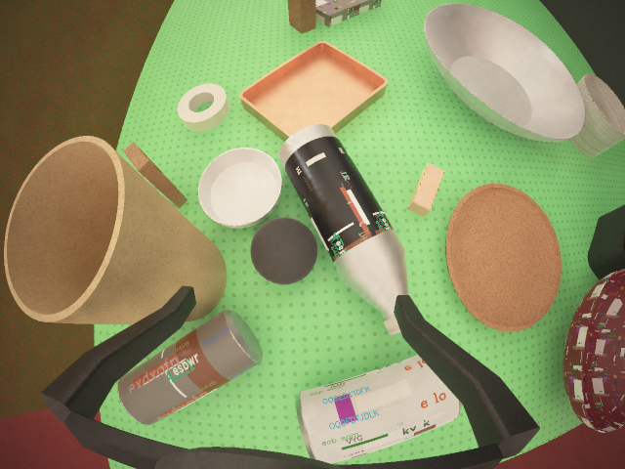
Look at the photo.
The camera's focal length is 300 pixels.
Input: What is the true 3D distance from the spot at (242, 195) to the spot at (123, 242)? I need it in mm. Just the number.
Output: 186
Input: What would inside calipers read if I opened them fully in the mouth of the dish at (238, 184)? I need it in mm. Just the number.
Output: 79
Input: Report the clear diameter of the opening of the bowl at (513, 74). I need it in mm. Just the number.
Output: 246
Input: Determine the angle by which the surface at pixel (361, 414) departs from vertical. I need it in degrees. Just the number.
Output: 69
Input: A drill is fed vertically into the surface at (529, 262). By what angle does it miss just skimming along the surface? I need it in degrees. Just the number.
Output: 90
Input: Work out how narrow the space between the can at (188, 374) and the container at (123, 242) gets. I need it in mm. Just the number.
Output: 10
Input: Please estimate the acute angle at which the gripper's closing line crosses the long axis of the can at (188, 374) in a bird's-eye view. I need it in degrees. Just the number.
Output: 37
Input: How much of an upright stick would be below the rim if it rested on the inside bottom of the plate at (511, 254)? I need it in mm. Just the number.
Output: 11
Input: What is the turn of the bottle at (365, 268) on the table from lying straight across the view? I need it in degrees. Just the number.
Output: 64
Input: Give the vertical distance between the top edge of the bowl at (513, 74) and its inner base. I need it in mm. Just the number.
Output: 63
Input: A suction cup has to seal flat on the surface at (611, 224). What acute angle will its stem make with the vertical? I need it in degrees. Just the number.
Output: 90
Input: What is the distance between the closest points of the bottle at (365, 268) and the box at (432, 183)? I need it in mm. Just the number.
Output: 38
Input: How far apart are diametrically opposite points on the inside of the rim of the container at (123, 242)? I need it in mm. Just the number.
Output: 90
